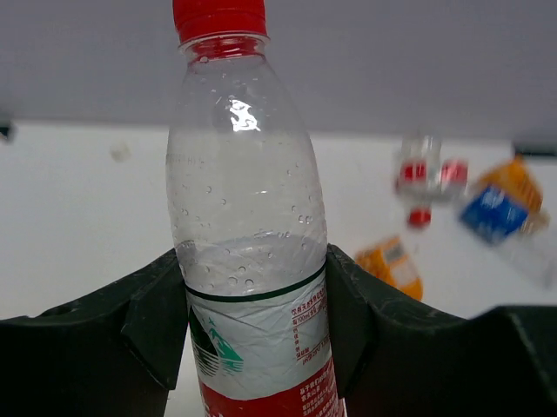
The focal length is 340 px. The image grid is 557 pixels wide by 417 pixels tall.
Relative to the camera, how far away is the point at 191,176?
0.357 feet

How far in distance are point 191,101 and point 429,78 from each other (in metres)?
0.501

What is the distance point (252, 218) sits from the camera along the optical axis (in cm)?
10.7

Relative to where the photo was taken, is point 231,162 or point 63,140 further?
point 63,140

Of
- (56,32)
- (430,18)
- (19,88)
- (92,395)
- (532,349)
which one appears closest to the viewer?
(532,349)

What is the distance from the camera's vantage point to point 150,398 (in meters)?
0.093

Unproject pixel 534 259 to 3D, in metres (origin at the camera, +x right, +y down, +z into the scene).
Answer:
(0.423, 0.077, 0.544)

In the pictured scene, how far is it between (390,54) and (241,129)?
1.440 feet

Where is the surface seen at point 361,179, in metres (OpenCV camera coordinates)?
(0.148, -0.054, 0.566)

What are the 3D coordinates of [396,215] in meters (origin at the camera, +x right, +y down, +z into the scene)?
(0.198, 0.006, 0.542)

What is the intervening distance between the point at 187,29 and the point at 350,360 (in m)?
0.110

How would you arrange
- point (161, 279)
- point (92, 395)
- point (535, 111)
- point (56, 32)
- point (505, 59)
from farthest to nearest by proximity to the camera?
1. point (535, 111)
2. point (505, 59)
3. point (56, 32)
4. point (161, 279)
5. point (92, 395)

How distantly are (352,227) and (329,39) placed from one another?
263 millimetres

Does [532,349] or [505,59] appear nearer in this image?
[532,349]

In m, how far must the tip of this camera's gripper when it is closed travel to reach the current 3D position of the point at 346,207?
0.404

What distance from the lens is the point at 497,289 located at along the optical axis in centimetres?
50.5

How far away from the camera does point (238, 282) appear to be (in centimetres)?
10.9

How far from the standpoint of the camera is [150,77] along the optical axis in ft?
1.510

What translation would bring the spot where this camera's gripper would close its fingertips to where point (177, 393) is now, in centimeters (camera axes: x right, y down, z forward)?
(-9.8, 18.5, 22.4)

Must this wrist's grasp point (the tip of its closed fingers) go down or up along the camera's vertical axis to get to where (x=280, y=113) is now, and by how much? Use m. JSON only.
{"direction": "up", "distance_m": 0.049}

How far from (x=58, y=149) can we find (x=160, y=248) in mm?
224

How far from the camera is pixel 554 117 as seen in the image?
1.993 ft

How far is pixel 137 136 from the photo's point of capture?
0.534 meters

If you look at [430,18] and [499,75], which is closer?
[430,18]

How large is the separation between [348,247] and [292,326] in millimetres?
399

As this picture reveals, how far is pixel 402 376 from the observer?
2.31 inches

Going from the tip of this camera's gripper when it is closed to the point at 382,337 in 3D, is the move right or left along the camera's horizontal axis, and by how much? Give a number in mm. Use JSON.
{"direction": "right", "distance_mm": 26}
